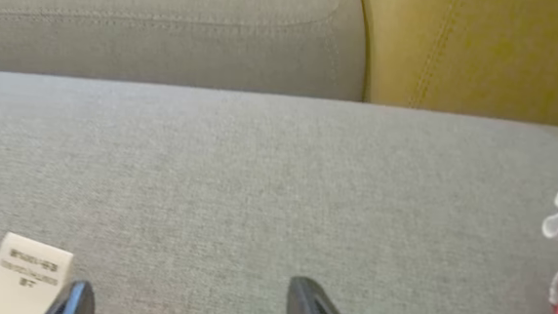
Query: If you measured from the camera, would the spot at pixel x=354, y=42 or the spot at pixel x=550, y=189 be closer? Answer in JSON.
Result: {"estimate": "spot at pixel x=550, y=189"}
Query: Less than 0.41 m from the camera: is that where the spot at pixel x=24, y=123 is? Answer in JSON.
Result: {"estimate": true}
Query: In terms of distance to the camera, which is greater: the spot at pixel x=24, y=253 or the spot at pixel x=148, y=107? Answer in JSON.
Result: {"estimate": "spot at pixel x=148, y=107"}
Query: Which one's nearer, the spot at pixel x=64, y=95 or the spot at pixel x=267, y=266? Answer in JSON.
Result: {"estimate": "spot at pixel x=267, y=266"}
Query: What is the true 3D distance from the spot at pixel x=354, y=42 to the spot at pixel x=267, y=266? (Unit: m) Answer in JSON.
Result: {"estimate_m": 0.34}
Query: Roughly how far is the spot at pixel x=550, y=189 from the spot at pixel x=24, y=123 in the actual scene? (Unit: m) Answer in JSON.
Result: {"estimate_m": 0.26}
